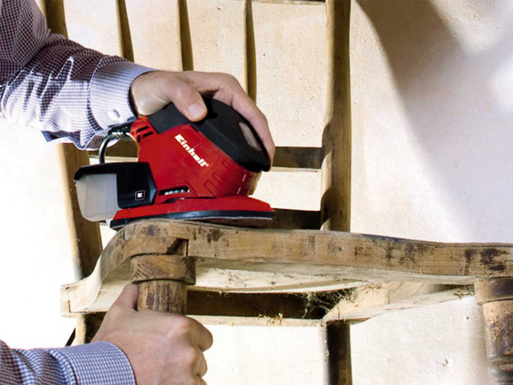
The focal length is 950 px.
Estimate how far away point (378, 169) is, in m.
1.556
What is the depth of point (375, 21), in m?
1.584
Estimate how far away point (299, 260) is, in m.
0.925
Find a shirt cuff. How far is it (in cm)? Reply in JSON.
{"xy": [113, 92], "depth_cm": 110.2}
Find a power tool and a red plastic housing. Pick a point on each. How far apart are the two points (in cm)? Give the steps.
Power tool: pixel (180, 171), depth: about 97.5 cm
Red plastic housing: pixel (190, 164), depth: about 97.3 cm
Difference across the image: about 1.2 cm
Depth difference = 97.5 - 97.3 = 0.2 cm
Total distance = sqrt(difference across the image^2 + depth difference^2) = sqrt(1.2^2 + 0.2^2) = 1.2 cm
